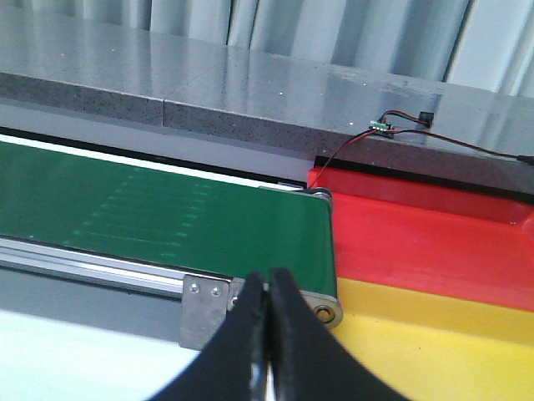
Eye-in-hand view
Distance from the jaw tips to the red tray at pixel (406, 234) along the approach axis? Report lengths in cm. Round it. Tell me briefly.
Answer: 37 cm along the approach axis.
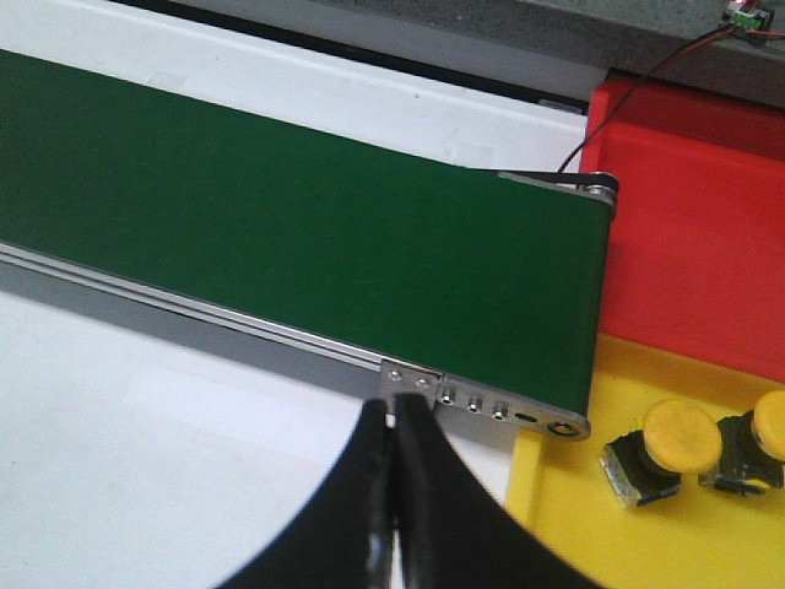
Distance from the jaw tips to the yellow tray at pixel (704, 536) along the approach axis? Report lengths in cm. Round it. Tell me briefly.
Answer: 18 cm along the approach axis.
